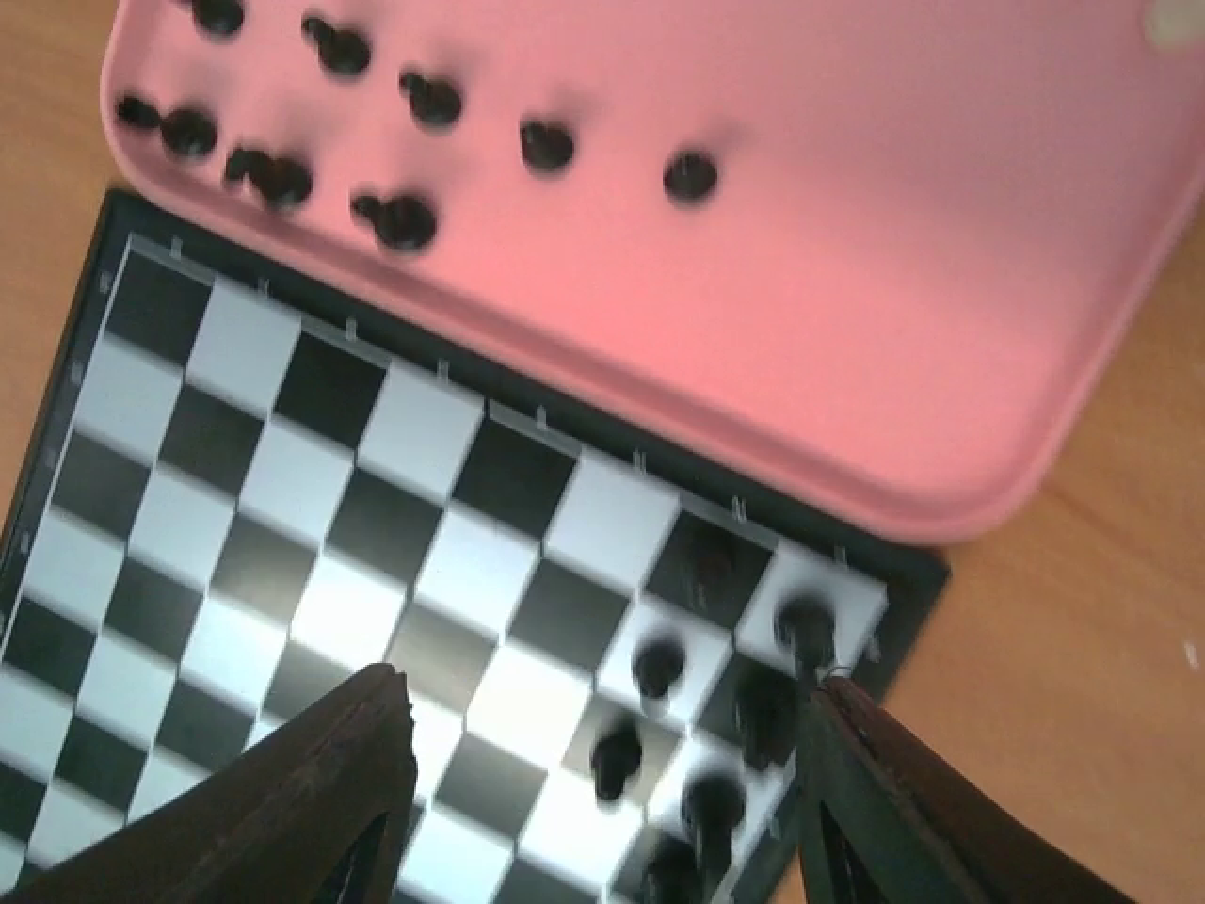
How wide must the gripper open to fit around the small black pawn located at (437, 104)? 0.018 m
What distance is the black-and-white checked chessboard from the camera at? 0.234 m
